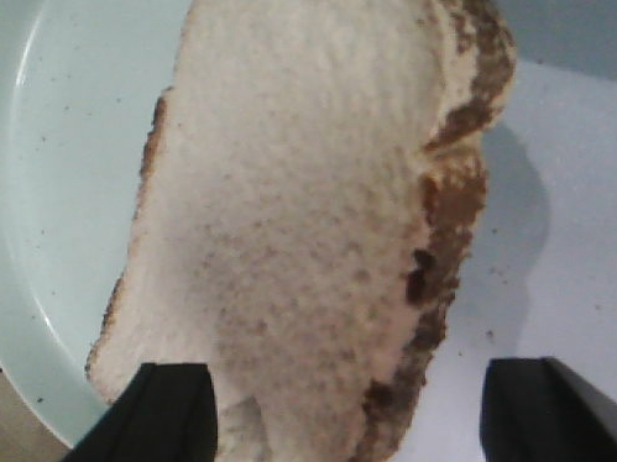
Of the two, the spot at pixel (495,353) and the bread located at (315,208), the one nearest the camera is the bread located at (315,208).
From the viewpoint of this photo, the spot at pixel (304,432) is 126 mm away.
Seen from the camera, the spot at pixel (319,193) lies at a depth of 127 mm.
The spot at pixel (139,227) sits 178 mm from the camera.
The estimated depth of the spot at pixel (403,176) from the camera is 112 mm.
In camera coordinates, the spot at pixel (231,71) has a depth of 150 mm.
